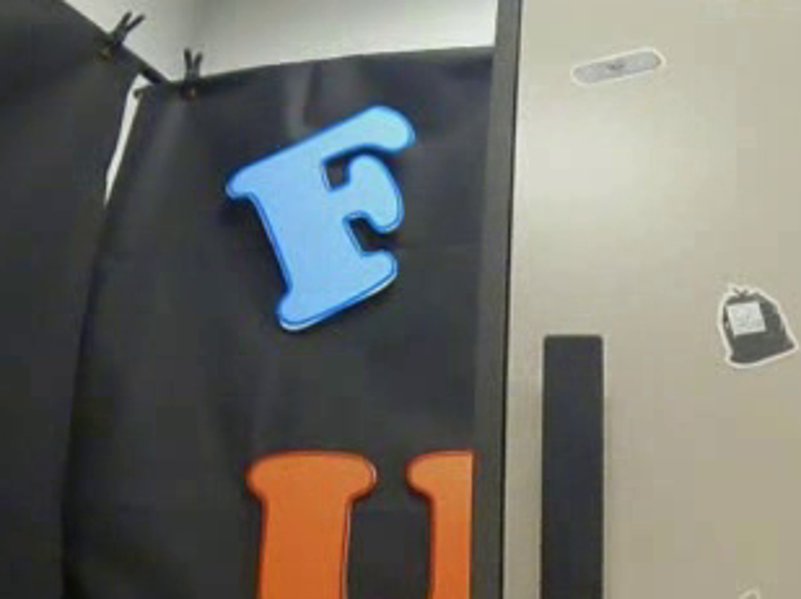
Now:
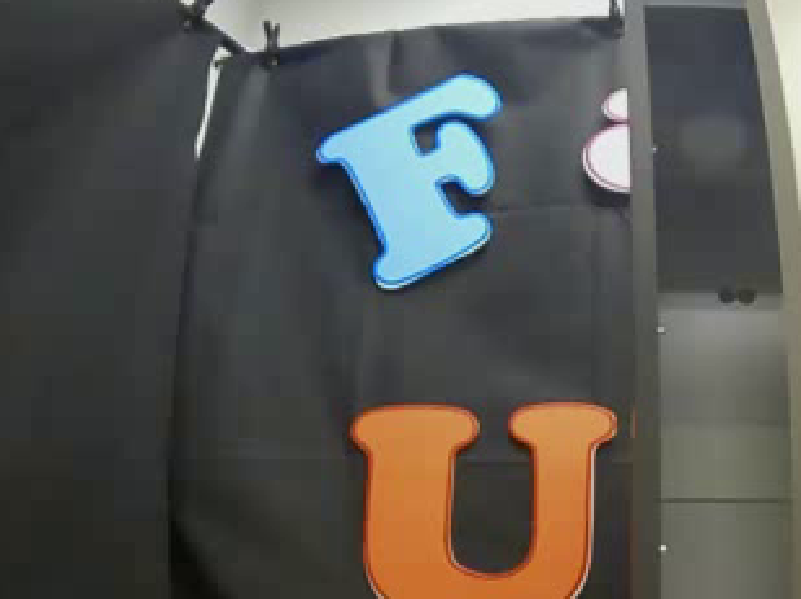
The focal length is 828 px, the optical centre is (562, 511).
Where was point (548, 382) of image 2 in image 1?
[448, 429]
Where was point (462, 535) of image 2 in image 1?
[357, 587]
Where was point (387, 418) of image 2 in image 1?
[284, 464]
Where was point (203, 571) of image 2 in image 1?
out of view
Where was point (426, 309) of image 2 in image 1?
[327, 351]
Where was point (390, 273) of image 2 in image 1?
[293, 313]
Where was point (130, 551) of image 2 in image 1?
[25, 594]
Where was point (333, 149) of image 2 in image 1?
[243, 183]
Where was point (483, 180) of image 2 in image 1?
[392, 216]
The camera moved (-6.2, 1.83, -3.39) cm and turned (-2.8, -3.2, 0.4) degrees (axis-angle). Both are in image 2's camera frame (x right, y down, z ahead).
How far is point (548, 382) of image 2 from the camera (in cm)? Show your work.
Match in image 1: (448, 429)
Lens distortion: too large to triangulate
Depth by eye ~ 94.6 cm
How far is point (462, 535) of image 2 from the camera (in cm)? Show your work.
Match in image 1: (357, 587)
Lens distortion: too large to triangulate
Depth by eye ~ 91.9 cm
